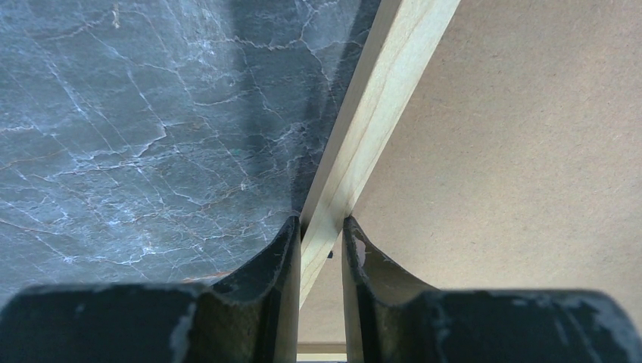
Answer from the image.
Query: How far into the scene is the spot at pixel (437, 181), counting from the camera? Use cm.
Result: Approx. 14.6 cm
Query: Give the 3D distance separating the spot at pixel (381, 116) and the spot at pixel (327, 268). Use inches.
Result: Approx. 2.0 in
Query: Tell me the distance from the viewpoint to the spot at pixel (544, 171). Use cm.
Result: Approx. 14.5 cm
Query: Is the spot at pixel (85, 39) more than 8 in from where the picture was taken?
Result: No
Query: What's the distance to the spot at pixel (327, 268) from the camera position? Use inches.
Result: Approx. 3.5 in
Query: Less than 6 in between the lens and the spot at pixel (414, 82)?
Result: Yes
